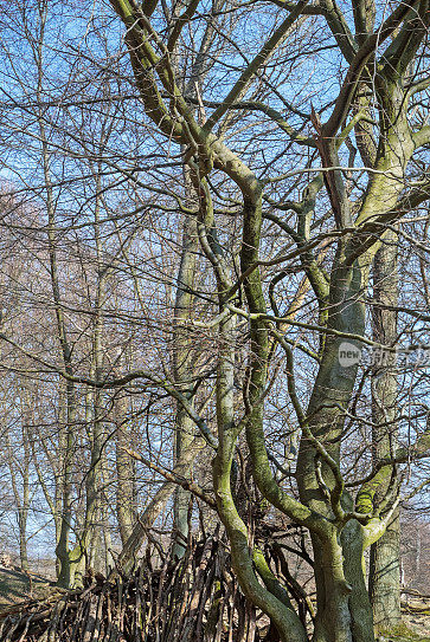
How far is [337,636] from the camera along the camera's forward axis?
233 inches

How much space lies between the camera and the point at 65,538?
11.9 meters

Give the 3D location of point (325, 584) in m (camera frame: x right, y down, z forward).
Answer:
(0.93, 2.24, 6.10)

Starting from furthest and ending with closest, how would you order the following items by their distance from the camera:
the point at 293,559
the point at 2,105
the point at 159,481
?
the point at 293,559 → the point at 159,481 → the point at 2,105

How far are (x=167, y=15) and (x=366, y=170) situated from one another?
1855 millimetres

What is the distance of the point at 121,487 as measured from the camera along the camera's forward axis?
11.2 m

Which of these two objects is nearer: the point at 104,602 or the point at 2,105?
the point at 2,105

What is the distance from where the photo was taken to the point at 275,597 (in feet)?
20.6

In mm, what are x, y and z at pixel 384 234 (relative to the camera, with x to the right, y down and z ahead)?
(1508, -766, 6558)

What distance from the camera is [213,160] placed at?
5898mm

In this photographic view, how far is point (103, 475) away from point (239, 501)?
5502mm

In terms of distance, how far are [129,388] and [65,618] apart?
2.23 metres

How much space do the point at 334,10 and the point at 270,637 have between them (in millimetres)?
5913

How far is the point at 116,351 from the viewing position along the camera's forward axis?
9.79 m

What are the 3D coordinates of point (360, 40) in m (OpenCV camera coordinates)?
(1.37, -2.63, 7.00)

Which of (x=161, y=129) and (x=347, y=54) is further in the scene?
(x=347, y=54)

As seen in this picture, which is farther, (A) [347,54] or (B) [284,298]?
(B) [284,298]

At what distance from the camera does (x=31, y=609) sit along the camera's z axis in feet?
22.1

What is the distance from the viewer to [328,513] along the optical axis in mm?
6183

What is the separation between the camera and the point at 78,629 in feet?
21.1

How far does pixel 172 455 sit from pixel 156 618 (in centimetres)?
483

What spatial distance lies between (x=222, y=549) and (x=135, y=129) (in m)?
3.72

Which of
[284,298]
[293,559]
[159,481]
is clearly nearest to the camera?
[159,481]
